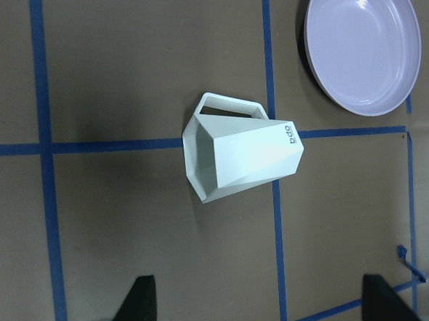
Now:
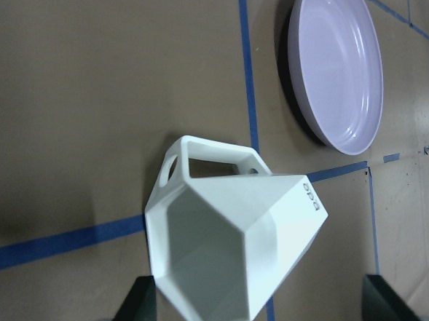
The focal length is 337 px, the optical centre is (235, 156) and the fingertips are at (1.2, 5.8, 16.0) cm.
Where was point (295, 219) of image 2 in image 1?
[265, 143]
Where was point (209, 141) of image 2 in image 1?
[225, 97]
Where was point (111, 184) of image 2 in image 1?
[163, 118]
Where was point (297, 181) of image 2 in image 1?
[279, 123]
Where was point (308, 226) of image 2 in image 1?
[279, 151]
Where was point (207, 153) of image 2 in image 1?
[226, 105]
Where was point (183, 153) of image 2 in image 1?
[201, 102]
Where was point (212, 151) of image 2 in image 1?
[228, 103]
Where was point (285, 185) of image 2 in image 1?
[266, 124]
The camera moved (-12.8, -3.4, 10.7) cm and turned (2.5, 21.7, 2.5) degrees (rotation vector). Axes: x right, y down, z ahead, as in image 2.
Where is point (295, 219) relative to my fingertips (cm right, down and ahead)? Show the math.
In image 1: (265, 143)
Lens distortion: small
With the camera's turn undone = (265, 143) rotated by (-2.5, -21.7, -2.5) degrees = (134, 159)
Shift in x = 134 − 295 = -161 px
Pixels from centre = 134 − 235 = -101 px
Depth = (focal length × move right − pixels from centre × move ahead) ÷ shift = (337 × (-12.8) − (-101) × 10.7) ÷ (-161) = (-4313.6 − (-1080.7)) ÷ (-161) = -3232.9 ÷ (-161) = 20.1 cm
Right of the camera = (x − centre x) × depth ÷ focal length = (295 − 235) × 20.1 ÷ 337 = 3.6 cm
Down from the camera = (y − centre y) × depth ÷ focal length = (219 − 156) × 20.1 ÷ 337 = 3.8 cm
Offset = (right, down, depth) − fingertips = (3.6, 3.8, 20.1) − (1.2, 5.8, 16.0) = (2.4, -2.0, 4.1) cm
Would the fingertips close on that exact spot? no
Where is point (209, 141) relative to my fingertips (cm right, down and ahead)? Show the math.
In image 1: (225, 97)
Lens distortion: small
With the camera's turn undone = (225, 97) rotated by (-2.5, -21.7, -2.5) degrees = (87, 111)
Shift in x = 87 − 209 = -122 px
Pixels from centre = 87 − 235 = -148 px
Depth = (focal length × move right − pixels from centre × move ahead) ÷ shift = (337 × (-12.8) − (-148) × 10.7) ÷ (-122) = (-4313.6 − (-1583.6)) ÷ (-122) = -2730 ÷ (-122) = 22.4 cm
Right of the camera = (x − centre x) × depth ÷ focal length = (209 − 235) × 22.4 ÷ 337 = -1.7 cm
Down from the camera = (y − centre y) × depth ÷ focal length = (141 − 156) × 22.4 ÷ 337 = -1.0 cm
Offset = (right, down, depth) − fingertips = (-1.7, -1.0, 22.4) − (1.2, 5.8, 16.0) = (-2.9, -6.8, 6.4) cm
Would the fingertips close on that exact spot? no
